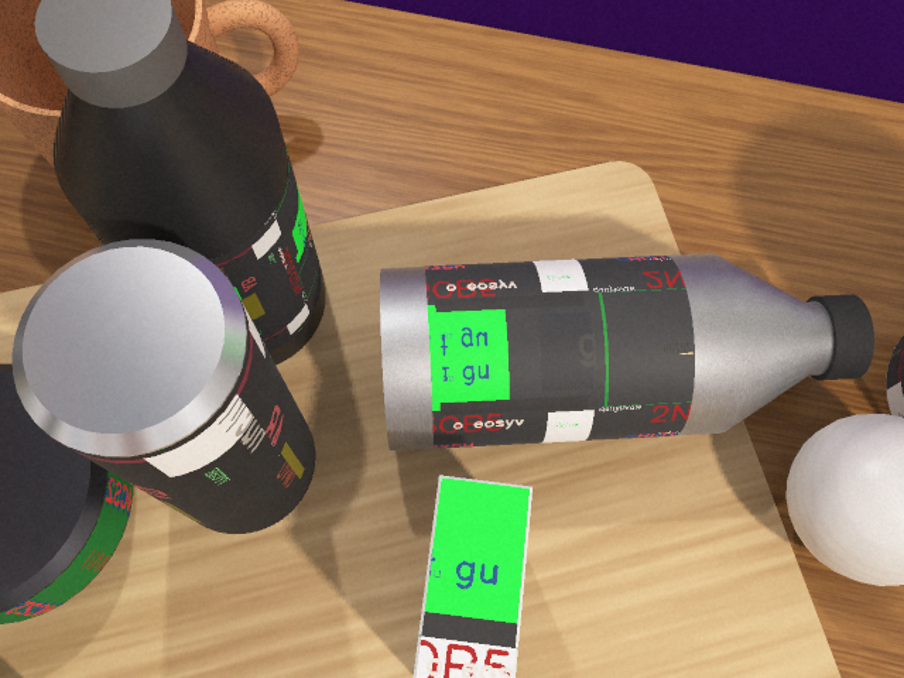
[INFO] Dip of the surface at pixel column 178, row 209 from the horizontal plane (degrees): 61°
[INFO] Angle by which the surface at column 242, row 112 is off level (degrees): 61°
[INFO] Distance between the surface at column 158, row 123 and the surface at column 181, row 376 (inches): 2.5 inches
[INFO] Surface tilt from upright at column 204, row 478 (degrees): 0°
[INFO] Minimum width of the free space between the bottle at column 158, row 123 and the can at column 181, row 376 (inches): 0.3 inches
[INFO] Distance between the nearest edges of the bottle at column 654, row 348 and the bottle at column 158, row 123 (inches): 1.0 inches
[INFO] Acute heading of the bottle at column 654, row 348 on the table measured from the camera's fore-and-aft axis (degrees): 84°
